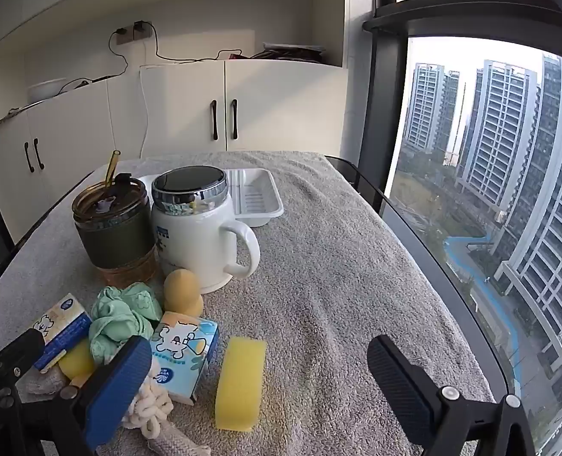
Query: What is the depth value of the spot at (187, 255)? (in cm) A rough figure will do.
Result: 24 centimeters.
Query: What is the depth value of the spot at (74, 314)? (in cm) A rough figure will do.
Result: 16 centimeters.
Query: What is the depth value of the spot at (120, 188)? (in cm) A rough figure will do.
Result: 26 centimeters.
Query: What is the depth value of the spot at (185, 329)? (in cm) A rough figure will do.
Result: 20 centimeters.
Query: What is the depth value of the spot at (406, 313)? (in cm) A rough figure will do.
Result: 27 centimeters.
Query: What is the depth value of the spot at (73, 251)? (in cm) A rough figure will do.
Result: 31 centimeters.
